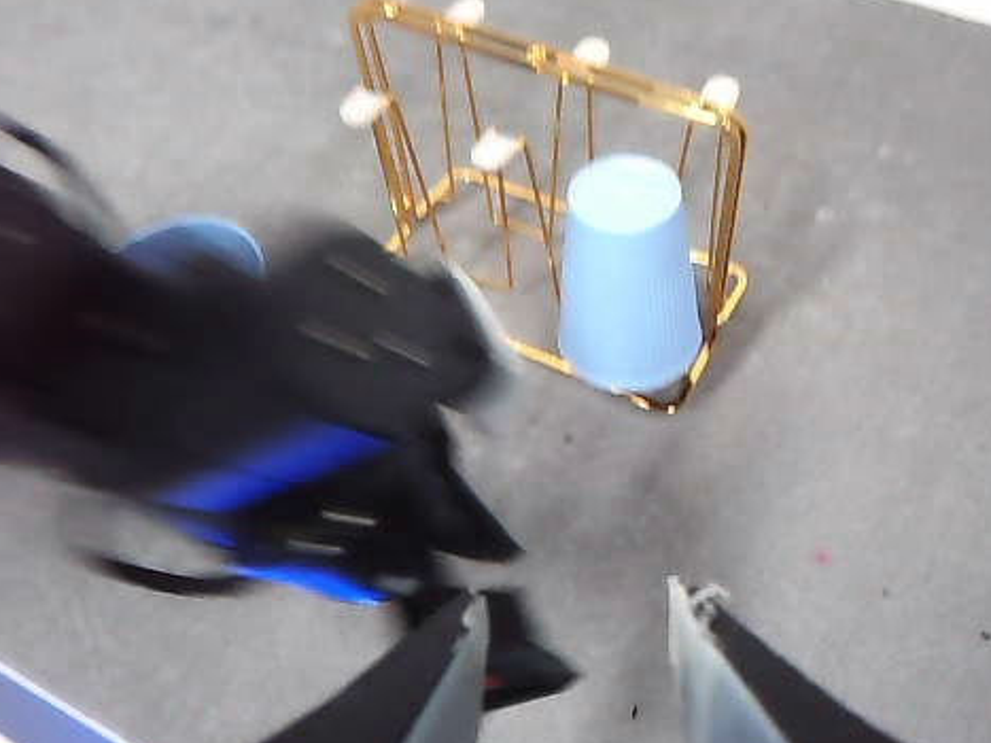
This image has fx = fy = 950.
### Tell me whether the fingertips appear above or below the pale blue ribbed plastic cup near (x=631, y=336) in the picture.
below

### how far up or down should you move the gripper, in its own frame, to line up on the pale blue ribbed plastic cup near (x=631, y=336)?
down by 0.063 m

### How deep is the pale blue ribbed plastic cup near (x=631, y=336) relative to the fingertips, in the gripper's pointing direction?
about 0.376 m

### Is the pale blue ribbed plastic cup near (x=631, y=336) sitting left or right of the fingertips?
right

